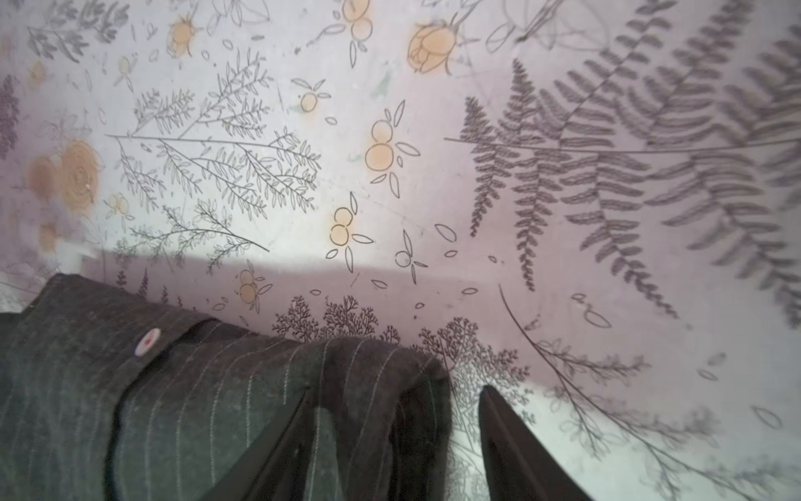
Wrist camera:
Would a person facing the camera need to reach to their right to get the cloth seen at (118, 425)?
yes
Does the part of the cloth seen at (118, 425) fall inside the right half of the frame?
no
